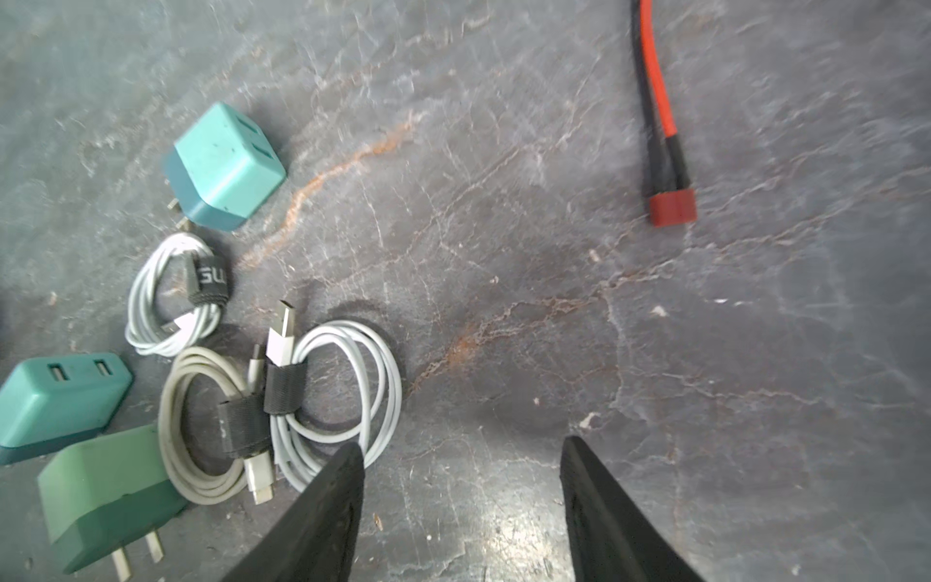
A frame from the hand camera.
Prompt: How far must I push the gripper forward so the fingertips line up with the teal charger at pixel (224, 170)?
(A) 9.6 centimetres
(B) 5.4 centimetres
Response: (A) 9.6 centimetres

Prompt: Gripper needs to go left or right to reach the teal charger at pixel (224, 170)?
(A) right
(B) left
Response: (B) left

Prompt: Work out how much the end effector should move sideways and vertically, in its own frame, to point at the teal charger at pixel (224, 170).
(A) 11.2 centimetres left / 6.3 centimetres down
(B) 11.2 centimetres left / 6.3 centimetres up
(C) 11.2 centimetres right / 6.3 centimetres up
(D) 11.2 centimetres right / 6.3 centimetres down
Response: (B) 11.2 centimetres left / 6.3 centimetres up

